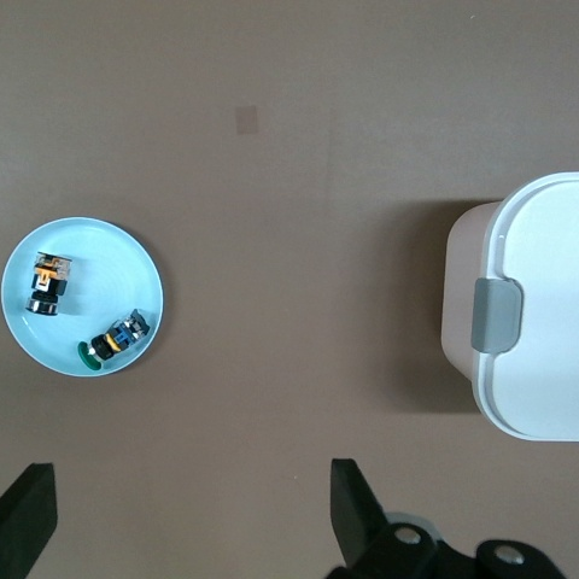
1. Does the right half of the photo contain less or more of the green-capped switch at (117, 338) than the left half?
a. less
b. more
a
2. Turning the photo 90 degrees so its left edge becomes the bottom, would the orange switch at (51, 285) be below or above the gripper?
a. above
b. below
b
